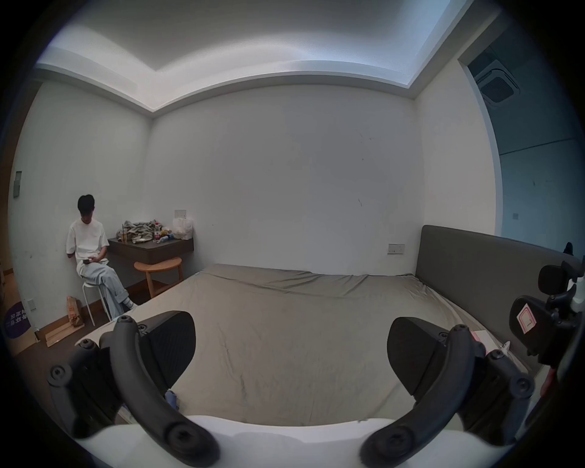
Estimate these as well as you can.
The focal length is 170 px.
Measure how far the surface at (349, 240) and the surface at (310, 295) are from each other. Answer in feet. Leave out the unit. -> 2.0
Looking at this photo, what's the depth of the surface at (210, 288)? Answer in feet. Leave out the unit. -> 3.6
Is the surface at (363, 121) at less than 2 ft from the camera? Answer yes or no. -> No.
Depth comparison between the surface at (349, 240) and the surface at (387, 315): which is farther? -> surface at (349, 240)
